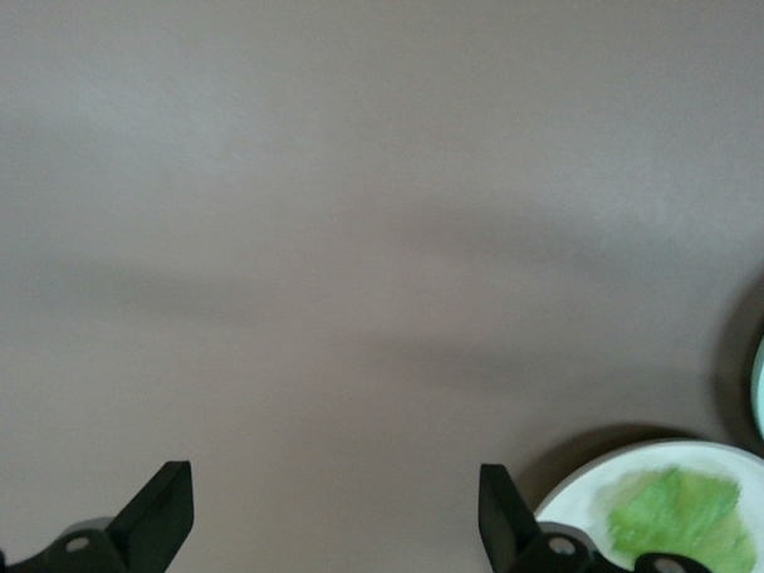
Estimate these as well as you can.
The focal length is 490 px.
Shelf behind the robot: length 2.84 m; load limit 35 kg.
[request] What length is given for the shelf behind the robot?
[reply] 2.84 m
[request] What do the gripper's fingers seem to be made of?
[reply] They look like black plastic or dark-coated metal.
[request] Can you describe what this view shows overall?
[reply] A mostly bare, greyish surface fills the view, with soft shadows across it. Two black gripper fingers reach in from the bottom edge, and at the lower right there is a white round dish with something green and leafy in it. Part of another pale, rounded object shows at the right edge.
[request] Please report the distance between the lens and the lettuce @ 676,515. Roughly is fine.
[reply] It's roughly 0.37 m from the lens.
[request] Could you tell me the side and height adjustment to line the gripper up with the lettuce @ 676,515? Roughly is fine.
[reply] 0.25 m right and 0.12 m down, roughly.
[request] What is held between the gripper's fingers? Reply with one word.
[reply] Nothing
